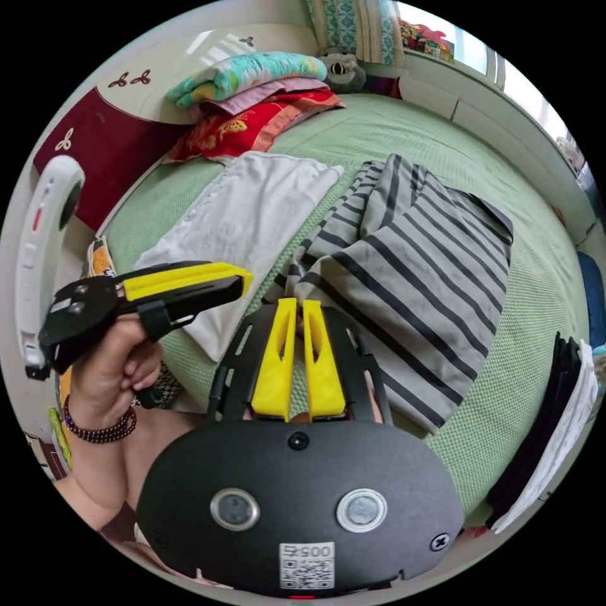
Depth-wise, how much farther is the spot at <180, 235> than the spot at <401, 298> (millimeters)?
About 88 millimetres.

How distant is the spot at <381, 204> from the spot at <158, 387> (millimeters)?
About 767 millimetres.

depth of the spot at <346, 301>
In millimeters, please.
About 159 millimetres.

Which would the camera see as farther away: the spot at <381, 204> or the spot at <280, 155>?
The spot at <280, 155>.

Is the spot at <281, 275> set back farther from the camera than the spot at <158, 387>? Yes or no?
No.

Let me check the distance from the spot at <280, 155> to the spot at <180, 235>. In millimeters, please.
About 229 millimetres.

